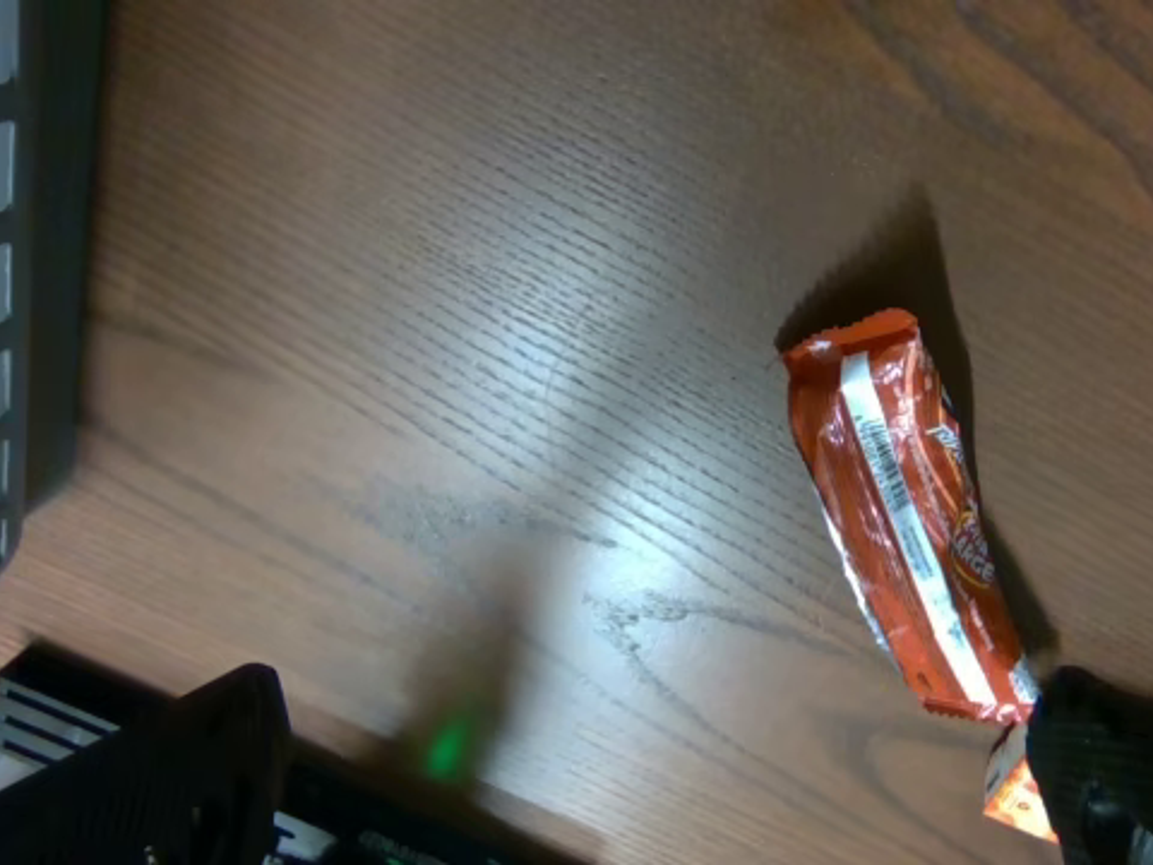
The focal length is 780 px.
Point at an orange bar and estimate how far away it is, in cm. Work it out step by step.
Position in the image: (913, 515)
Endpoints: (842, 556), (975, 506)
Apparent size = √((975 - 842)² + (556 - 506)²) = 142 px
True size ≈ 4.5 cm
Depth = focal length × true size / apparent size = 780 × 4.5 / 142 = 24.7 cm
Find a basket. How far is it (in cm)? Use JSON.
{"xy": [46, 241], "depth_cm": 25.2}
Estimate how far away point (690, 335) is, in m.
0.260
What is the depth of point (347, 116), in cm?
24.2
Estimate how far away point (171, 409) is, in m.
0.303
